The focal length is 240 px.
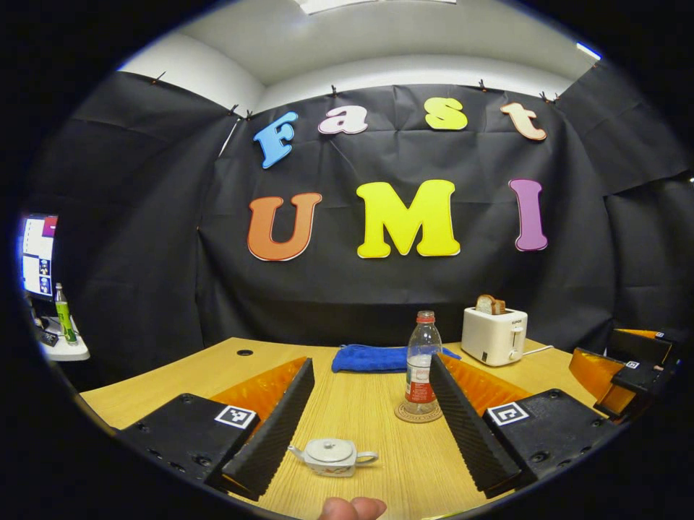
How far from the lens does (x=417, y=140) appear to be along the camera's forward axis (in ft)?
2.499

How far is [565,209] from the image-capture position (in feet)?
1.811

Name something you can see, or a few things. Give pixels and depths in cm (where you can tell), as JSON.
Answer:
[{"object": "folded blue cloth", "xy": [372, 357], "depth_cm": 57.2}, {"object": "teapot", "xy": [332, 456]}, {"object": "water bottle", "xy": [422, 367]}, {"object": "round coaster", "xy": [418, 414], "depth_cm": 30.1}, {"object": "white toaster", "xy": [493, 336], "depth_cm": 44.6}]

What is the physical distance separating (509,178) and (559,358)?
2.396 feet

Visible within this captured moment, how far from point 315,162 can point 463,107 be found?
0.749 meters

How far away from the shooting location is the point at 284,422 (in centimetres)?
7.9

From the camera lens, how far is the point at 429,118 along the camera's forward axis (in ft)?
2.496

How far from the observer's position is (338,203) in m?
0.801

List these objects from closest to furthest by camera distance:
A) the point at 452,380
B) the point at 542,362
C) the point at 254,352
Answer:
the point at 452,380 < the point at 542,362 < the point at 254,352

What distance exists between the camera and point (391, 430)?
27.0cm

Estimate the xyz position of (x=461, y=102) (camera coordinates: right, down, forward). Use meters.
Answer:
(0.509, -0.869, 0.750)

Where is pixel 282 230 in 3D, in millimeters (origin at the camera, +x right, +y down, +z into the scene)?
(-240, -125, 825)

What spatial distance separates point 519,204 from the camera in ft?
2.083

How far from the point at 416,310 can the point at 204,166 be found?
1138mm

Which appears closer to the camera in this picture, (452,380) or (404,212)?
(452,380)

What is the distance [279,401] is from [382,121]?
1065 millimetres

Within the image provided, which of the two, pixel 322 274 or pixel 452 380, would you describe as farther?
pixel 322 274

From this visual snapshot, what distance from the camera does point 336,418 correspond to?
0.313m
